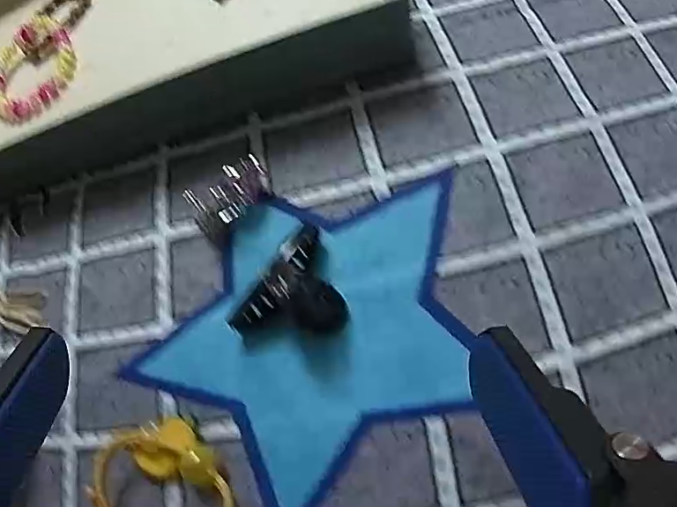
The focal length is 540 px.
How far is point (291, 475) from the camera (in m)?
0.15
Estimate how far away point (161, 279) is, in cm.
20.1
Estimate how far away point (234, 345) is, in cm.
17.8
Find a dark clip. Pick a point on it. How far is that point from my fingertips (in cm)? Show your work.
Where the fingertips would meet: pixel (270, 338), depth: about 12.9 cm
Dark clip: pixel (287, 288), depth: about 16.7 cm
Forward = object depth - fingertip depth = 16.7 - 12.9 = 3.8 cm
Right of the fingertips: about 0.6 cm
Down from the fingertips: about -0.6 cm
Distance = sqrt(forward^2 + right^2 + down^2) = sqrt(3.8^2 + 0.6^2 + (-0.6)^2) = 3.9 cm
